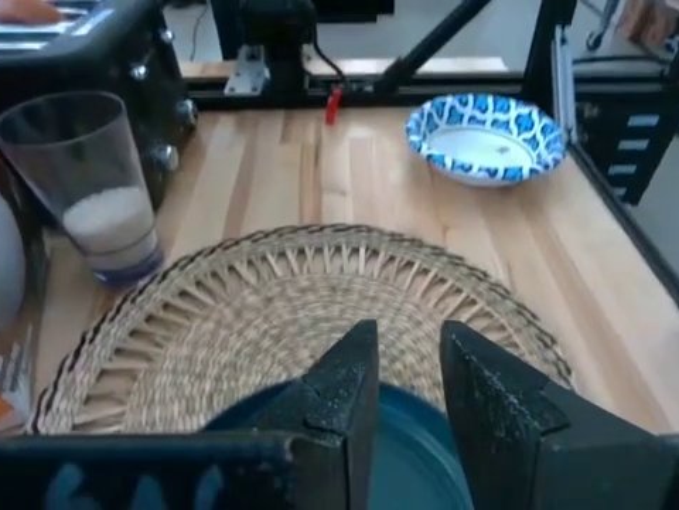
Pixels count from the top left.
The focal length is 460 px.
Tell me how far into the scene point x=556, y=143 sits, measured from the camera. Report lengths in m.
I'd say 0.504 m.
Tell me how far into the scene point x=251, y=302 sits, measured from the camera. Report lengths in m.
I'd say 0.386 m.
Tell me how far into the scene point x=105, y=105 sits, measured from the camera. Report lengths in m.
I'd say 0.364 m.
